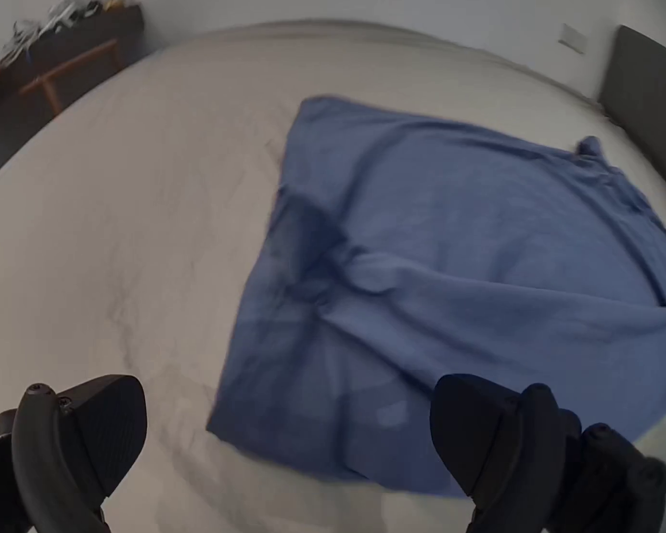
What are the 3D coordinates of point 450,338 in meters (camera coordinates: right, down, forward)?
(0.070, 0.043, 0.151)

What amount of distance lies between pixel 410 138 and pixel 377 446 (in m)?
0.286

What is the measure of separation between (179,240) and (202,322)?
0.234ft

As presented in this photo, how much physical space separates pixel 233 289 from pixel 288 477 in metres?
0.112

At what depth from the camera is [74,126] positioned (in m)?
0.311

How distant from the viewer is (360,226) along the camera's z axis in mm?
197

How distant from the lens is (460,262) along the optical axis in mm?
186

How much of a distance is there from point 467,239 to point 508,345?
3.40 inches

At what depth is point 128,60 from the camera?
87.3cm

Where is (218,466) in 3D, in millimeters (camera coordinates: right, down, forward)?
(-51, 101, 104)

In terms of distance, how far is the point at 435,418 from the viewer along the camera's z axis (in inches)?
3.36

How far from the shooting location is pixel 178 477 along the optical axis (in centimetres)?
9.6

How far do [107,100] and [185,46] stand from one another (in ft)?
1.558

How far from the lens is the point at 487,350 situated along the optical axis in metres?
0.149

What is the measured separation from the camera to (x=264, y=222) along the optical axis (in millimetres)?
193

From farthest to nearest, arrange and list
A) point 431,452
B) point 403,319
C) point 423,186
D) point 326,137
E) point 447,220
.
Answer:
point 326,137, point 423,186, point 447,220, point 403,319, point 431,452

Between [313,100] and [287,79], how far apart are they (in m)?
0.113

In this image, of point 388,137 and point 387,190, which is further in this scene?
point 388,137

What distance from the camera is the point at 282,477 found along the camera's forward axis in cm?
10.5

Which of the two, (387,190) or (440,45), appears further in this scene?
(440,45)

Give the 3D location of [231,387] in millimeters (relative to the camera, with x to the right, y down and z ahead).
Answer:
(-51, 64, 127)

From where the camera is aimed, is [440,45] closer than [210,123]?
No

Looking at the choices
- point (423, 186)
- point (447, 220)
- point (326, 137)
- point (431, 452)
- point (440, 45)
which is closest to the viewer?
point (431, 452)
